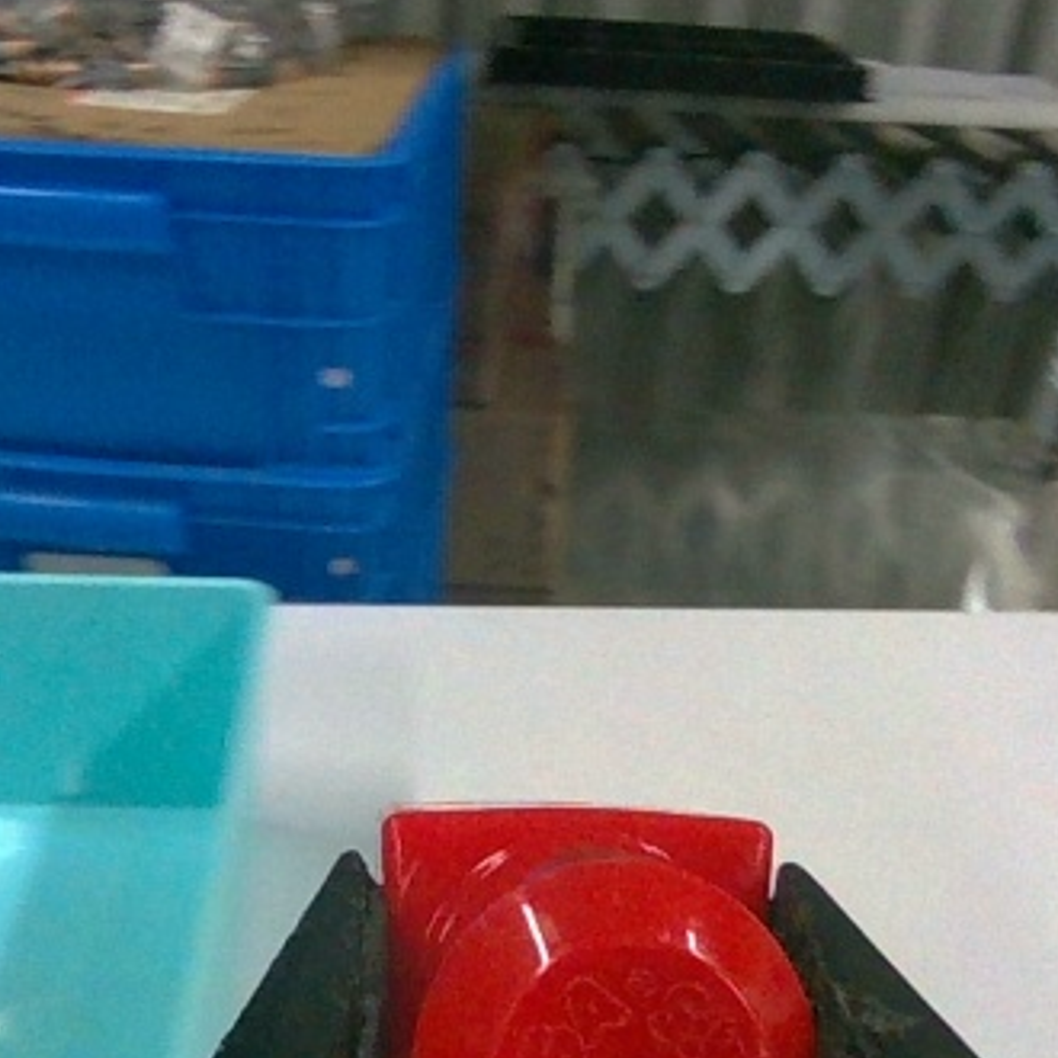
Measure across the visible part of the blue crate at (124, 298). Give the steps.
Real span ≈ 15.4 cm
Edges: (111, 146), (139, 459)
Span in the image = √((139 − 111)² + (459 − 146)²) = 314 px
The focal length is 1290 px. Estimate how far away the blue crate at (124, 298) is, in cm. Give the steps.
Depth = focal length × real span / span in the image = 1290 × 15.4 / 314 = 63.3 cm
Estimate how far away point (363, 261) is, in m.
0.604
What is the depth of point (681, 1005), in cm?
8.0
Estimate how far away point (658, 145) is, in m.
1.486
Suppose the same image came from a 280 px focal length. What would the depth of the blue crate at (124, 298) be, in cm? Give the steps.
Depth = focal length × real span / span in the image = 280 × 15.4 / 314 = 13.7 cm
